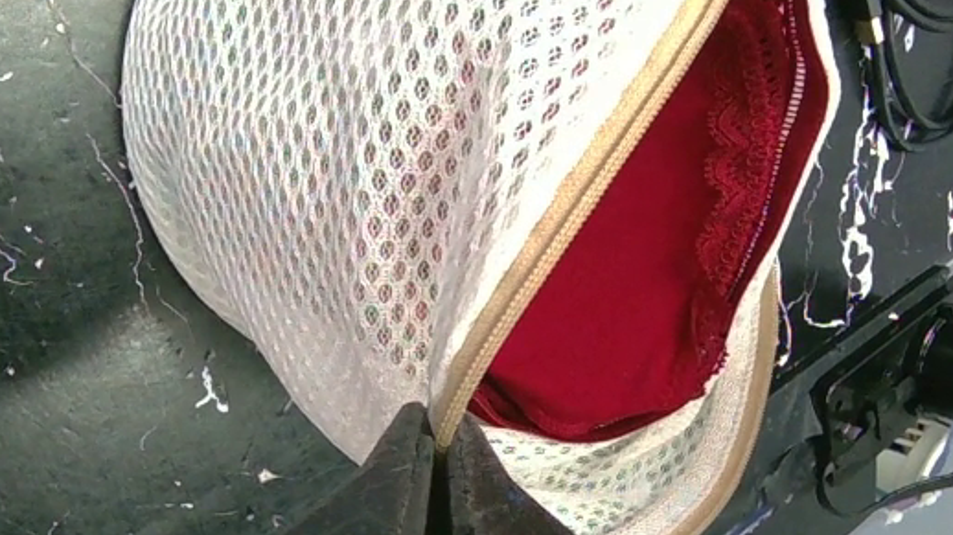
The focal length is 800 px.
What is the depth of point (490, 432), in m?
0.19
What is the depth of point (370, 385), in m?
0.16
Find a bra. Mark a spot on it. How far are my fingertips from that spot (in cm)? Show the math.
Where the fingertips would meet: pixel (438, 420), depth: about 14.9 cm
Bra: pixel (661, 282), depth: about 20.4 cm
Forward = object depth - fingertip depth = 20.4 - 14.9 = 5.5 cm
Right of the fingertips: about 5.6 cm
Down from the fingertips: about -2.9 cm
Straight-line distance = sqrt(forward^2 + right^2 + down^2) = sqrt(5.5^2 + 5.6^2 + (-2.9)^2) = 8.4 cm
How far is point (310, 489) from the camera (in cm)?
26.5
